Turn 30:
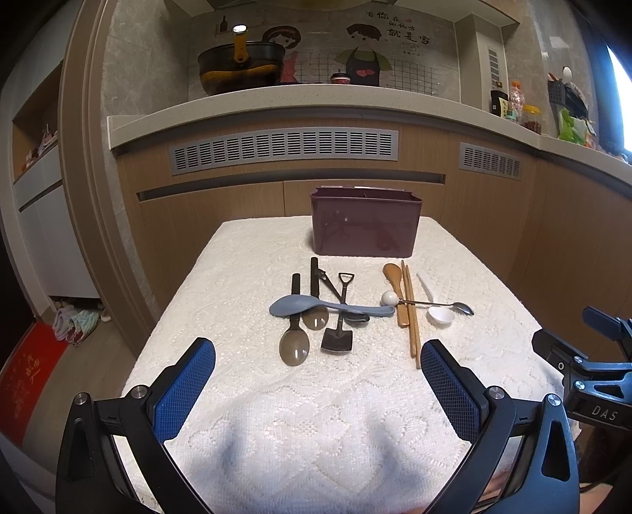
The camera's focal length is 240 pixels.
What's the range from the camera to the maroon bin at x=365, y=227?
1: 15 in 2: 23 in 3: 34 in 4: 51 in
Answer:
1: 15 in
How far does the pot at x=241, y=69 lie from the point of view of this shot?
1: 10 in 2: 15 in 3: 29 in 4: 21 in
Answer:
4: 21 in
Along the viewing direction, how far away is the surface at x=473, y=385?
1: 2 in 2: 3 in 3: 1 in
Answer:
2: 3 in
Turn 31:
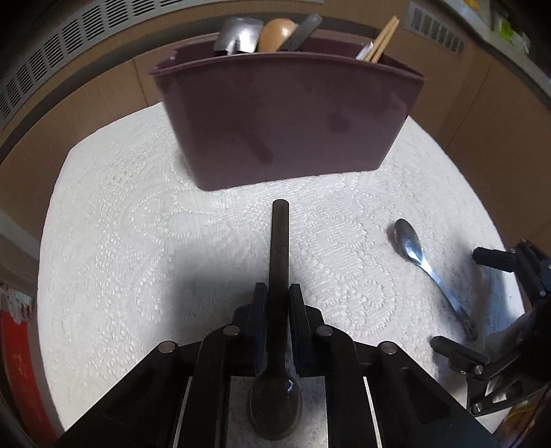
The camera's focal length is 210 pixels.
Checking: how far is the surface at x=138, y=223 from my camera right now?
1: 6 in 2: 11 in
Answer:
1: 6 in
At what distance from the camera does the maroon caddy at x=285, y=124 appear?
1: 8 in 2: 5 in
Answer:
2: 5 in
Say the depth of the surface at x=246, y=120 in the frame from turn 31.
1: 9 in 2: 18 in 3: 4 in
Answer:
3: 4 in
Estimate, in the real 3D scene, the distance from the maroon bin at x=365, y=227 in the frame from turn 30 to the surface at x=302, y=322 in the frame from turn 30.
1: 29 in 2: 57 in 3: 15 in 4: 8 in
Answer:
4: 8 in
